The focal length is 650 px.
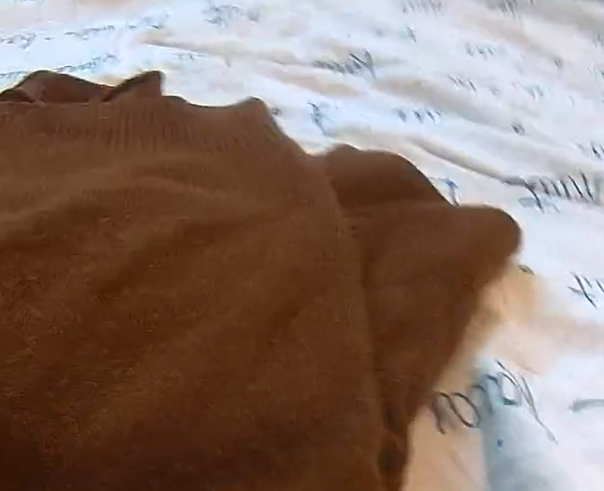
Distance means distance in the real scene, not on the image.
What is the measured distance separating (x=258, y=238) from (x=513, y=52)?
0.968 ft

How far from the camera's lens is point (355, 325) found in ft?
0.560

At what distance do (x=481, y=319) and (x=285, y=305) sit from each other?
64 millimetres

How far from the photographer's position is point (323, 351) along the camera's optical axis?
16.2 centimetres

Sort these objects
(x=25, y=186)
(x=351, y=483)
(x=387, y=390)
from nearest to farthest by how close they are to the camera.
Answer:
(x=351, y=483) < (x=387, y=390) < (x=25, y=186)

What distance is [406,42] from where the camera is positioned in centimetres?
40.8

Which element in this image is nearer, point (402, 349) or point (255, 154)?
point (402, 349)

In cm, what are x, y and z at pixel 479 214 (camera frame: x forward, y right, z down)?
(22.3, 6.2, -1.2)

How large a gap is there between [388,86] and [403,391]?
0.236 metres

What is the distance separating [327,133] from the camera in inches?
12.25

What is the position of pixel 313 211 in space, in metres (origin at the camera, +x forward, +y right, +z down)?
(0.214, 0.004, -0.011)

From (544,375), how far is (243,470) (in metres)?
0.094

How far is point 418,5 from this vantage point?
470 millimetres

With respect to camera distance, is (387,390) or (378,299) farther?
(378,299)

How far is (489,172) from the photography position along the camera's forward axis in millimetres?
282

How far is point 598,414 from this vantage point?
0.539ft

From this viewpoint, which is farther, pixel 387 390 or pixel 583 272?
pixel 583 272

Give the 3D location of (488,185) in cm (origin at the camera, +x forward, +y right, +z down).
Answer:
(27.4, 8.0, -2.7)

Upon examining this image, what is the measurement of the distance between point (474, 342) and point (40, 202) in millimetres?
152

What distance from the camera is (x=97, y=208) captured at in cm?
21.0

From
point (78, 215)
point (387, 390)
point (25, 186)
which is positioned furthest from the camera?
point (25, 186)

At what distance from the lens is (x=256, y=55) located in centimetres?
38.2

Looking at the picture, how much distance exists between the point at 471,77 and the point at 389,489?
295 millimetres
